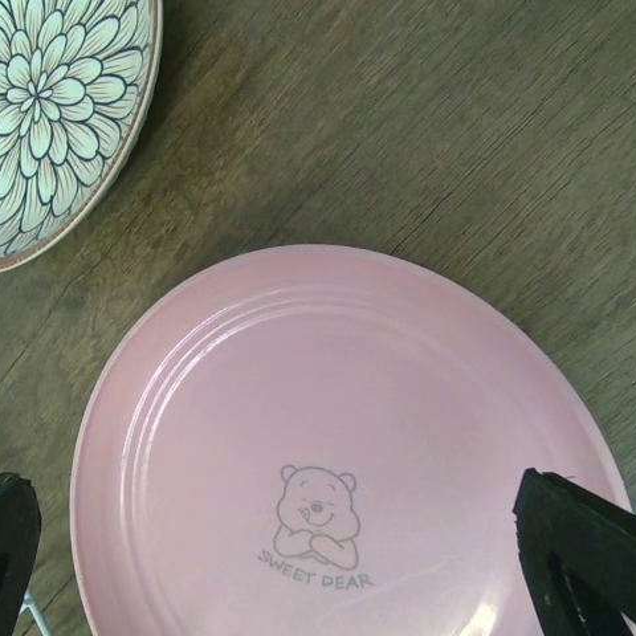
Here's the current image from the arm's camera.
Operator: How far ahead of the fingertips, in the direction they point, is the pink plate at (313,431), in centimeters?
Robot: 8.9 cm
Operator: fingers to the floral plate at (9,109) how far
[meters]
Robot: 0.291 m
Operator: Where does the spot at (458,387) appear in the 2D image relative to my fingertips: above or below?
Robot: above
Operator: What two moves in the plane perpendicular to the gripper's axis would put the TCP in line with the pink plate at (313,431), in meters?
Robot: 0.015 m to the right and 0.052 m down
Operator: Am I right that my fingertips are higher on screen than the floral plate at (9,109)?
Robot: no
